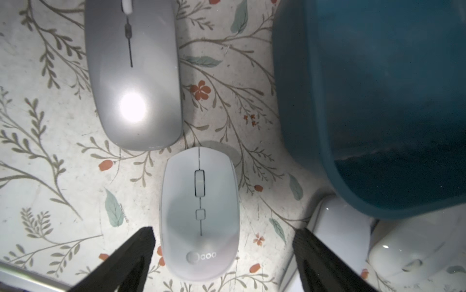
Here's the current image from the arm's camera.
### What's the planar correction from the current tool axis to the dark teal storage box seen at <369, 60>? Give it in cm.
right 12.6 centimeters; up 8.5 centimeters

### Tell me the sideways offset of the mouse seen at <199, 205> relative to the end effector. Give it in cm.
left 1.9 centimeters

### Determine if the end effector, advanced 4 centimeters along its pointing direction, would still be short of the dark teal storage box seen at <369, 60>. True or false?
true

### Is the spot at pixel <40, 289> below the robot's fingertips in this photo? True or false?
true

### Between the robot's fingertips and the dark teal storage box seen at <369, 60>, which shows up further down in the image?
the robot's fingertips

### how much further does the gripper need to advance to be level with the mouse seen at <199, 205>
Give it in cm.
1.6 centimeters

